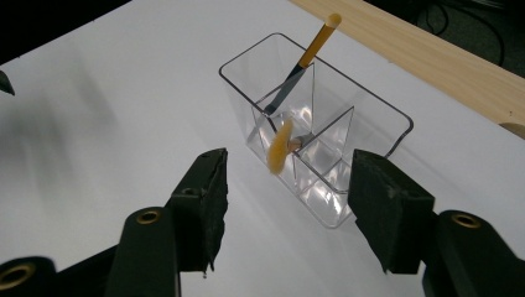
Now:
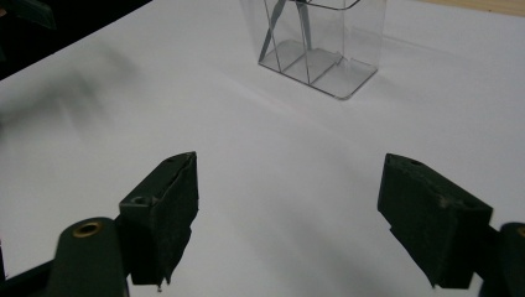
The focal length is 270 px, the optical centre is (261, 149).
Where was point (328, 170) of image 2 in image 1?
out of view
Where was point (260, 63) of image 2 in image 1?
[248, 145]
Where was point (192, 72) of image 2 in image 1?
[173, 136]
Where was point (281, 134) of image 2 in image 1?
[260, 261]
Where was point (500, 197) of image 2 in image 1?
out of view
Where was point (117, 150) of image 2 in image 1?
[85, 236]
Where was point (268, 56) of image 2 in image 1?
[256, 148]
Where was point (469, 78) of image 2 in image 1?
hidden
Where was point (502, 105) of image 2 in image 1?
hidden
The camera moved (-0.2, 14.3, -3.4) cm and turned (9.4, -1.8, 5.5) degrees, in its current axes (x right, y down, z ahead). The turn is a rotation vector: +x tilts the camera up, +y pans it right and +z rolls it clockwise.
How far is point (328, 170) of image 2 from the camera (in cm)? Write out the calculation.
Same point in image 1: out of view, so can't triangulate
Depth ~ 20.8 cm
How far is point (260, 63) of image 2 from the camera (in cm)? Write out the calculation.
Same point in image 1: (248, 145)
Lens distortion: small
With the camera's turn undone = (248, 145) rotated by (-9.4, 1.8, -5.5) degrees = (258, 190)
Parallax in y = 190 - 63 = 127 px
Pixels from centre = 190 - 149 = 41 px
Depth = (focal length * move down - pixels from centre * move ahead) / parallax = (270 * 14.3 - 41 * (-3.4)) / 127 = (3861 - (-139.4)) / 127 = 4000.4 / 127 = 31.5 cm
